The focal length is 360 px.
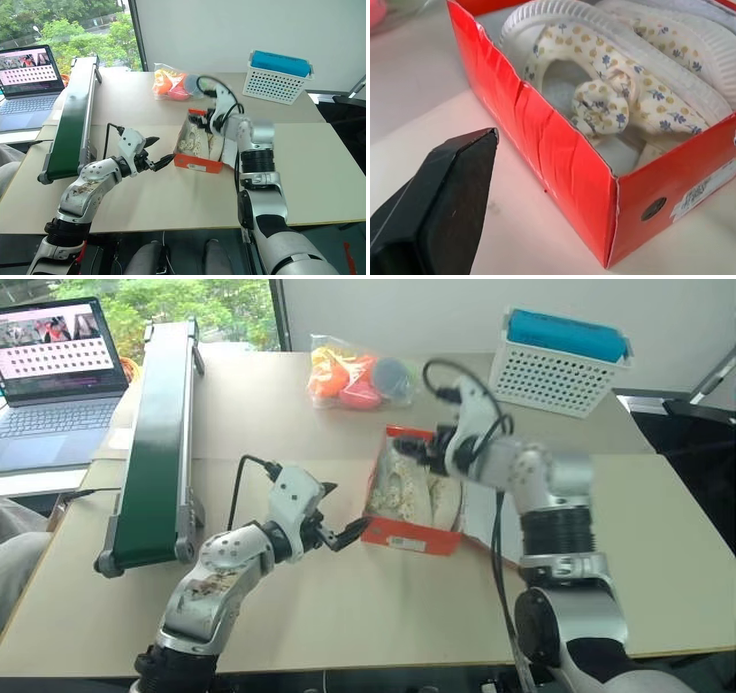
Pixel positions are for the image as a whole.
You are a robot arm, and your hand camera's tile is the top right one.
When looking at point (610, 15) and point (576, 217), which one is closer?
point (576, 217)

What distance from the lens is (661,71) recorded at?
20.1 cm

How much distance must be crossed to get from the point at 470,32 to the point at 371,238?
0.599 ft

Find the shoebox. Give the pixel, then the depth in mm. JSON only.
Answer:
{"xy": [599, 168], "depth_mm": 135}

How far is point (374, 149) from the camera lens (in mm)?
248

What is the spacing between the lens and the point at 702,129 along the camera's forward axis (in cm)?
17.9

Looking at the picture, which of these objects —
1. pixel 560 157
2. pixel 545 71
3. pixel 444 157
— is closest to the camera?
pixel 444 157

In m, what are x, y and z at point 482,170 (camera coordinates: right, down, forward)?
(-0.018, 0.008, 0.093)

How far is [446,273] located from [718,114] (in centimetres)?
16.1

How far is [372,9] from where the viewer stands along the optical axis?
0.31 meters

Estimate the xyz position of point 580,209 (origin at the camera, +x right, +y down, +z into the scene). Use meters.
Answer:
(0.013, 0.034, 0.169)

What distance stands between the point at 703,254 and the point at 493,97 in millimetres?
155

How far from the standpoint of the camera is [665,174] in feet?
0.47

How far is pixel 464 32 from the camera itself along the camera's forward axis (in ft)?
0.77

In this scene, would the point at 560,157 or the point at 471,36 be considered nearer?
the point at 560,157

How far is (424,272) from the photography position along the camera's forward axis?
65mm

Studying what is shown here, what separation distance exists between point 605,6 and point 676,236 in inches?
6.89

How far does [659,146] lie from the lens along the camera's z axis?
198mm
